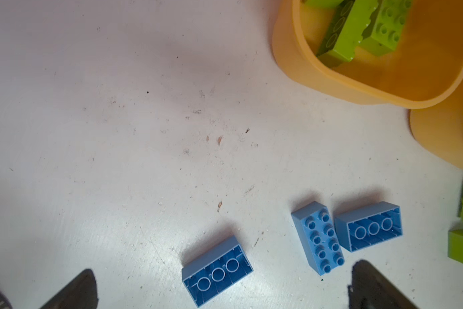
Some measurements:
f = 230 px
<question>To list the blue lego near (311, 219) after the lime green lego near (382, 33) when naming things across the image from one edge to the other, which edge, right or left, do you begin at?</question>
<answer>right</answer>
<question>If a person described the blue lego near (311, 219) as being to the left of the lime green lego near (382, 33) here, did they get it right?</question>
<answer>yes</answer>
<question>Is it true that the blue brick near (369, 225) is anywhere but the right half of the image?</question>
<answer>no</answer>
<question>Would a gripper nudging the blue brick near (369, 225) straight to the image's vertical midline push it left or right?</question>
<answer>left</answer>
